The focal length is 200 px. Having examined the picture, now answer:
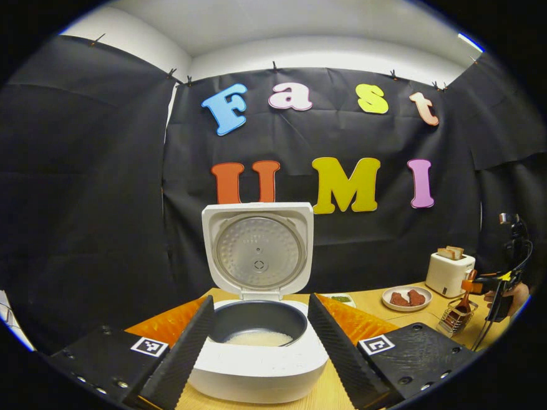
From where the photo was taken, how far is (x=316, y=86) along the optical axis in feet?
2.787

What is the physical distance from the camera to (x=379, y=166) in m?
0.818

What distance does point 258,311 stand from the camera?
1.275 ft

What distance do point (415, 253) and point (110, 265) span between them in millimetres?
1369

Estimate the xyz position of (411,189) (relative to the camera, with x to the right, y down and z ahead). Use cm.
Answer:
(67.6, -9.4, 80.1)

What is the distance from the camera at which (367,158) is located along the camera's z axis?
2.707ft

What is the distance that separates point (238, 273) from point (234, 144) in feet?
2.314

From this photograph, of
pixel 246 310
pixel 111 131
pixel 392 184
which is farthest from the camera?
pixel 392 184

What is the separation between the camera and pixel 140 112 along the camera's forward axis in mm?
696

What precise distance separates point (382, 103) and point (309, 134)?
1.572ft

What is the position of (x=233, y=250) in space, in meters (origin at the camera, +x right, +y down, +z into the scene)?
(-0.082, 0.105, 0.394)

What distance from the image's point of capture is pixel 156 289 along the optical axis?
0.724 meters

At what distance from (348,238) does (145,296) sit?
967 mm

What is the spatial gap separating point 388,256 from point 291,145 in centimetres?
74.7

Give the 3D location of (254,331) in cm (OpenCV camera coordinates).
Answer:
(-4.1, 33.9, 38.3)

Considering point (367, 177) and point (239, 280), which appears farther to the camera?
point (367, 177)

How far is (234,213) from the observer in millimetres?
381

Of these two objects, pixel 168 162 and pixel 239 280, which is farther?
pixel 168 162

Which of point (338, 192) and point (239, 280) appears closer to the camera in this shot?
point (239, 280)

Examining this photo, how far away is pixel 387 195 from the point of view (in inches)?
32.41

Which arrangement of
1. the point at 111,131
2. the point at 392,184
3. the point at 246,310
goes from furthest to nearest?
the point at 392,184
the point at 111,131
the point at 246,310

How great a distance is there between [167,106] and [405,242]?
1.459 metres

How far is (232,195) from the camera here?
88.1 centimetres
